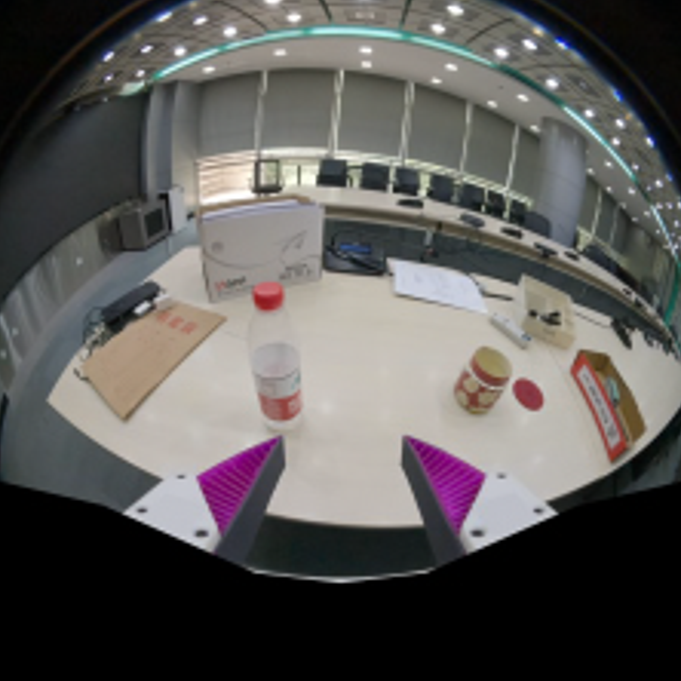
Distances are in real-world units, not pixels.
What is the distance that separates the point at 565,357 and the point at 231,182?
552.6 cm

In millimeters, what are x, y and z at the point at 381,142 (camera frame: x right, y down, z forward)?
(779, -3752, 4004)

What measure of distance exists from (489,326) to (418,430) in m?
0.42

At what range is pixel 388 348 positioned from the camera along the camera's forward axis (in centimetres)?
54.8

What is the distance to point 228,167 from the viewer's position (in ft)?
13.02

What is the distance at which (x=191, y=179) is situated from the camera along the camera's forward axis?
366.6cm

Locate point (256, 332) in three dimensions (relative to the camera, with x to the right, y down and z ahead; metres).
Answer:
(-0.093, -0.008, 0.285)

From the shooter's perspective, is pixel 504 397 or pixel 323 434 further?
pixel 504 397

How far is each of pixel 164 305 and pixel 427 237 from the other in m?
2.03

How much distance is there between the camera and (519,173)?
421.8 centimetres

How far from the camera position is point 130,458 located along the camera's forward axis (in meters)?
0.29

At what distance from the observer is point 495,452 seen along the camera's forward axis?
1.193 ft

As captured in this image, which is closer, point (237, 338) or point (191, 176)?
point (237, 338)

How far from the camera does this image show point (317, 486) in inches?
12.60

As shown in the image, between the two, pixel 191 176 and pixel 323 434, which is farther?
pixel 191 176

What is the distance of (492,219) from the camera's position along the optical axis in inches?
87.31

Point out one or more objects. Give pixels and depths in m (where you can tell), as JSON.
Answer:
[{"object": "white box", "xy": [259, 243], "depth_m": 0.588}, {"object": "red packet", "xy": [605, 400]}, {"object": "small red lid", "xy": [529, 394], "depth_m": 0.465}, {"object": "pale counter", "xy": [366, 381], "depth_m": 0.475}, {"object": "small jar", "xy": [483, 378], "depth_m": 0.388}, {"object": "brown cardboard sheet", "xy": [151, 354], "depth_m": 0.465}]

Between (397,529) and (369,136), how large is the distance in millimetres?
5466
